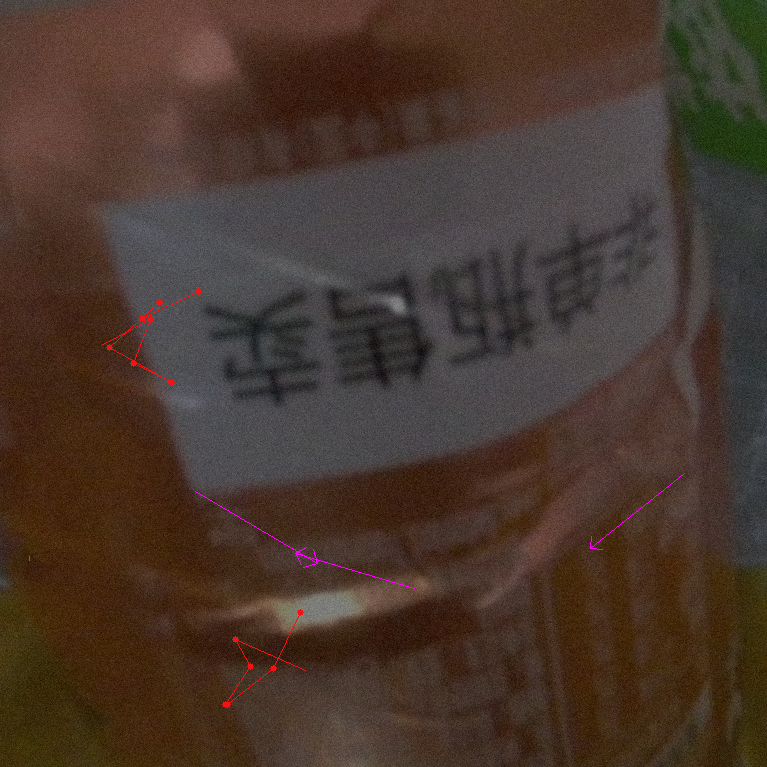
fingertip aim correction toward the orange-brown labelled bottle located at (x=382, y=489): Left by 0.1 inches / up by 1.4 inches.
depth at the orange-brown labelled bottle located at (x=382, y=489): 2.2 inches.
